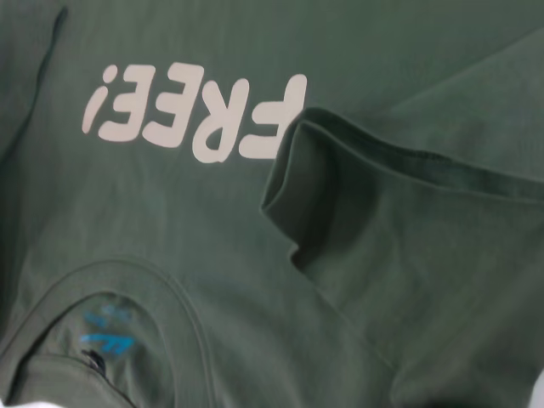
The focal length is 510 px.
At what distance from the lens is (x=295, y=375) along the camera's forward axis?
0.748 ft

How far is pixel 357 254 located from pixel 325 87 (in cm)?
8.9

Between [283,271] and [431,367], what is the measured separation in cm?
7.9

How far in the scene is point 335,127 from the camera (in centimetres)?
22.8

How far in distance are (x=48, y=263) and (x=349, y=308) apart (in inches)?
8.71

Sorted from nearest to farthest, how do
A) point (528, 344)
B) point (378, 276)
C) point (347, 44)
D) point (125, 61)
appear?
1. point (528, 344)
2. point (378, 276)
3. point (347, 44)
4. point (125, 61)

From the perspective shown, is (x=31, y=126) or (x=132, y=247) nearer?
(x=132, y=247)

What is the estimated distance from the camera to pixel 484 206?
0.203 m

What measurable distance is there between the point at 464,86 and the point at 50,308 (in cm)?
27.6

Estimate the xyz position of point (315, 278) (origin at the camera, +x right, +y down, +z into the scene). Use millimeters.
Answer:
(18, 33, 234)

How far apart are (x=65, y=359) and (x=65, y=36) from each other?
252 mm

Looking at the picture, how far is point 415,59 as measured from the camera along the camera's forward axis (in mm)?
238

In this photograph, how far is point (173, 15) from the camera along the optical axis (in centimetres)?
34.1

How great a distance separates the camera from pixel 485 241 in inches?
7.85

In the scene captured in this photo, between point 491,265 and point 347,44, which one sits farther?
point 347,44

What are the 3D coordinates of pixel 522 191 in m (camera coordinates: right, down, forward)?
(0.093, -0.006, 0.197)

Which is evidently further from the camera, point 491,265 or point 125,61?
point 125,61

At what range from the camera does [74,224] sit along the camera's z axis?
33.9 cm

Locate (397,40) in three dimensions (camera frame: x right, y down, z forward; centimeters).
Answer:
(5.7, -7.9, 24.6)

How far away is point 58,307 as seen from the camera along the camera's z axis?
1.072 feet

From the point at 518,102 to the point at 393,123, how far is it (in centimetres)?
5.1

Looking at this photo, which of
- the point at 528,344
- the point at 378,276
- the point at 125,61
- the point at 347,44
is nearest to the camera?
the point at 528,344

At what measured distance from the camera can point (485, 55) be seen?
22.1cm
